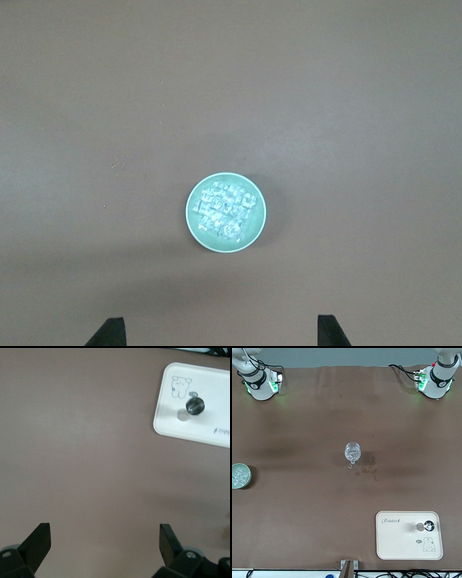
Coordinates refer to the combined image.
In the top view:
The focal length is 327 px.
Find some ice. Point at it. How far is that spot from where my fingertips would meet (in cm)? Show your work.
Where the fingertips would meet: pixel (221, 322), depth ≈ 16.4 cm
Ice: pixel (224, 210), depth ≈ 57.3 cm
Ahead = object depth - fingertip depth = 57.3 - 16.4 = 40.9 cm
Right of the fingertips ≈ -2.1 cm
Down from the fingertips ≈ -4.8 cm
Distance = √(ahead² + right² + down²) = √(40.9² + (-2.1)² + (-4.8)²) = 41.2 cm
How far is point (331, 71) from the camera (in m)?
0.586
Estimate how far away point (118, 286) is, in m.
0.606
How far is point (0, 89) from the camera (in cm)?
58.7
